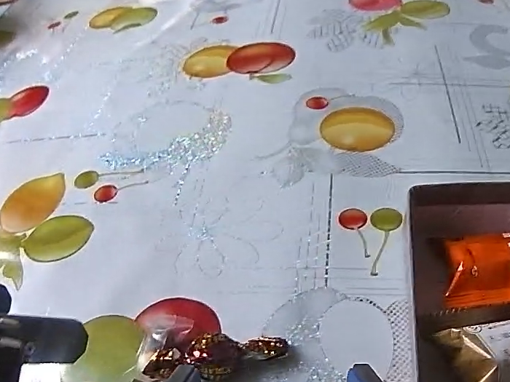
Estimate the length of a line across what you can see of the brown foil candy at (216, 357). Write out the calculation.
Real size ≈ 6.4 cm
Edges: (152, 357), (280, 357)
Apparent size = 280 - 152 = 128 px
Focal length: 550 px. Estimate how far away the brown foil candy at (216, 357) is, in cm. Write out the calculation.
Distance = focal length * real size / apparent size = 550 * 6.4 / 128 = 27.5 cm
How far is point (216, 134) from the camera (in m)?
0.401
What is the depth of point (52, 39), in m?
0.565
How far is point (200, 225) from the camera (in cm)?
34.0
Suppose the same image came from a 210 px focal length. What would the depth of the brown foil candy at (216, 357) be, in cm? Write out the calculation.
Distance = focal length * real size / apparent size = 210 * 6.4 / 128 = 10.5 cm
